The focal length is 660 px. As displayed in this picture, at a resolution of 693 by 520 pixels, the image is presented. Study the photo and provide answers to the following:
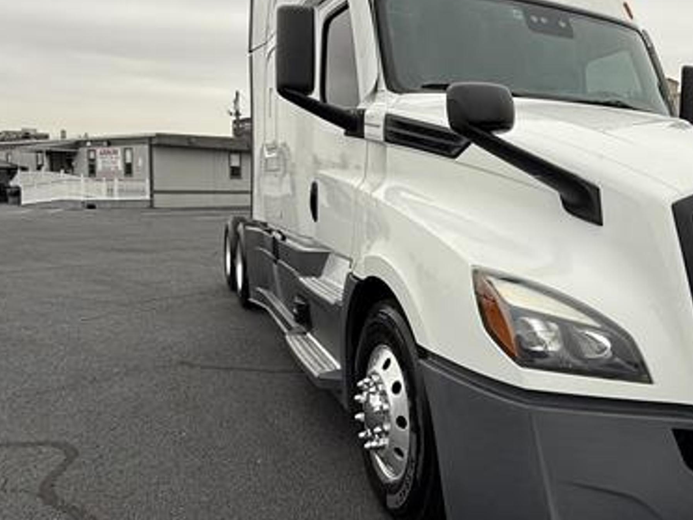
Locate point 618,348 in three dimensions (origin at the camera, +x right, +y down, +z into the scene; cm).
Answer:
(87, 28, 200)

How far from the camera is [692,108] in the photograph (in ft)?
14.6

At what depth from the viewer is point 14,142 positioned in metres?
56.8

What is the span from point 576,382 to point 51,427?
3.53 m

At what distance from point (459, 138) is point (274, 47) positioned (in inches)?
122

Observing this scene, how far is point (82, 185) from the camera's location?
36660mm

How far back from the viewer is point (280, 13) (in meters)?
3.59

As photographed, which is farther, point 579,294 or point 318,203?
point 318,203

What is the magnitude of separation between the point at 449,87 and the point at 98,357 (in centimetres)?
451

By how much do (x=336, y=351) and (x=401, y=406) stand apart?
922 millimetres

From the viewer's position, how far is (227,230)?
9399mm

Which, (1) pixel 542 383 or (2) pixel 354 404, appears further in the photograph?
(2) pixel 354 404

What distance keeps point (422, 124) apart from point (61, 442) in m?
2.83

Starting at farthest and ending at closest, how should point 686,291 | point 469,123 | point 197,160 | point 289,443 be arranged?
point 197,160 > point 289,443 > point 469,123 > point 686,291

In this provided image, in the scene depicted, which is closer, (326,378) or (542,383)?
(542,383)

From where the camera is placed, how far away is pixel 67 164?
1876 inches

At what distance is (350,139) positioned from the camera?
12.4 ft

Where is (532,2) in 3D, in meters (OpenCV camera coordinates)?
(1.13, -1.56, 3.81)

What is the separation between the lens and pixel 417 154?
299 centimetres

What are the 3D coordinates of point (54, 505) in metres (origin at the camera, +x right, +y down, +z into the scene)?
(-1.28, 1.11, 3.49)

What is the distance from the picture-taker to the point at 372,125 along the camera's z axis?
339cm

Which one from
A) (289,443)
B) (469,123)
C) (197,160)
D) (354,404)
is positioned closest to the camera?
(469,123)

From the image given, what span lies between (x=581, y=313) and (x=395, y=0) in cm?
223
